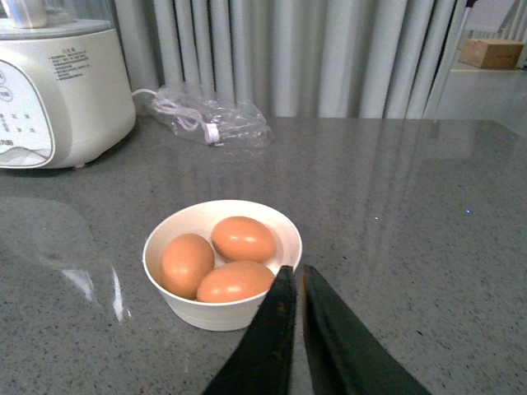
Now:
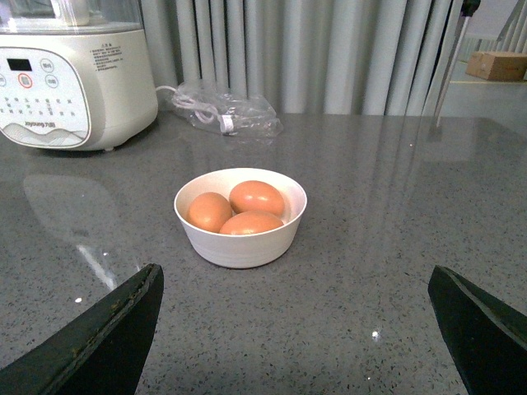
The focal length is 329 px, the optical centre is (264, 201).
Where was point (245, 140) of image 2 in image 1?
[233, 151]
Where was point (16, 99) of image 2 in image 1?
out of view
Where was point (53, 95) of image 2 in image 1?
[7, 109]
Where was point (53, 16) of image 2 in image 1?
[4, 15]
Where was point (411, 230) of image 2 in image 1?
[421, 269]
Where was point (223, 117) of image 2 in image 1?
[208, 126]
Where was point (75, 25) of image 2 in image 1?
[29, 26]
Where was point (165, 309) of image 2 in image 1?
[131, 393]
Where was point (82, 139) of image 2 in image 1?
[46, 158]
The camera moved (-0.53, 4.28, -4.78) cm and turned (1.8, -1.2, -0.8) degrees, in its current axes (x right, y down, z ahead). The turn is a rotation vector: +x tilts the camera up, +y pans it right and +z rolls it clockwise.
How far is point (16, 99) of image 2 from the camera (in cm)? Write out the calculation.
In image 1: out of view, so can't triangulate
Estimated depth ≈ 43.4 cm
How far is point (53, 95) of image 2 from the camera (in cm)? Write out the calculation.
In image 1: (7, 109)
Lens distortion: small
With the camera's turn undone = (7, 109) rotated by (-1.8, 1.2, 0.8) degrees = (21, 118)
Shift in x = 21 - 53 = -32 px
Pixels from centre = 21 - 264 = -243 px
Depth = (focal length × move right - pixels from centre × move ahead) / shift = (329 × (-0.53) - (-243) × (-4.78)) / (-32) = (-174.37 - 1161.54) / (-32) = -1335.91 / (-32) = 41.7 cm
